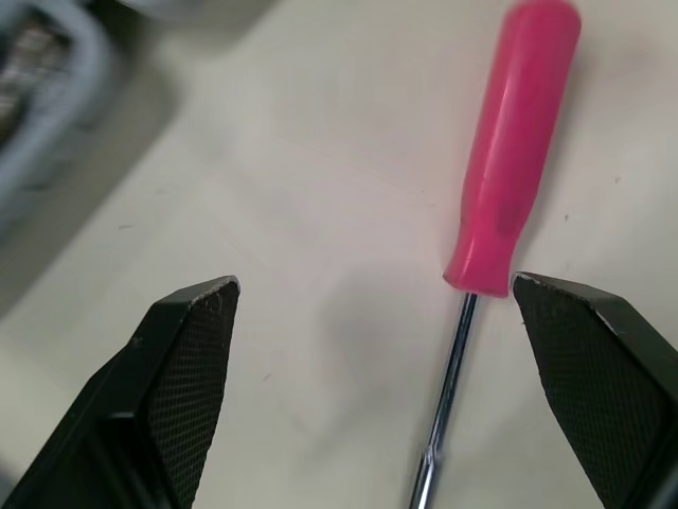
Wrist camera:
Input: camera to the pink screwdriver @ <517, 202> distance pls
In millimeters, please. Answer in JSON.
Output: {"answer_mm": 119}
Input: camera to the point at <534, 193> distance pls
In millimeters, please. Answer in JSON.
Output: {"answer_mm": 121}
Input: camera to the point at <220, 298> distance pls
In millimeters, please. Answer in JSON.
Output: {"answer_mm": 89}
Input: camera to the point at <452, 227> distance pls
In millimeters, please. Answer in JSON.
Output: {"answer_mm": 135}
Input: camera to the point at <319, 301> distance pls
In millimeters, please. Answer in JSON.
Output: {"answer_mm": 137}
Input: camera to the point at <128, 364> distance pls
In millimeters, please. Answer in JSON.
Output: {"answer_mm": 62}
